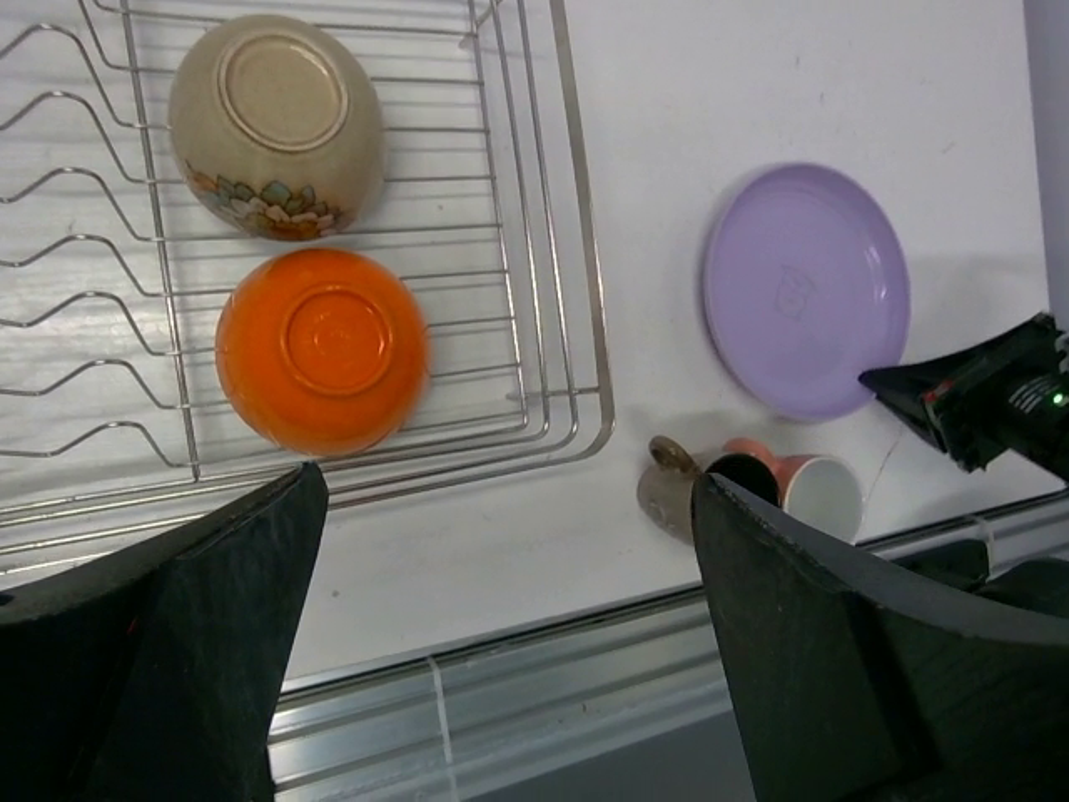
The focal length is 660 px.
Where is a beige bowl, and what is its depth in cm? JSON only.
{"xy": [276, 116], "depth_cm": 30.5}
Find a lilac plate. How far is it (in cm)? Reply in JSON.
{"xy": [807, 283], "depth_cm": 52.8}
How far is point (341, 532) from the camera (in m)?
0.401
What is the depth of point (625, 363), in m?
0.472
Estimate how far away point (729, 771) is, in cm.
49.5
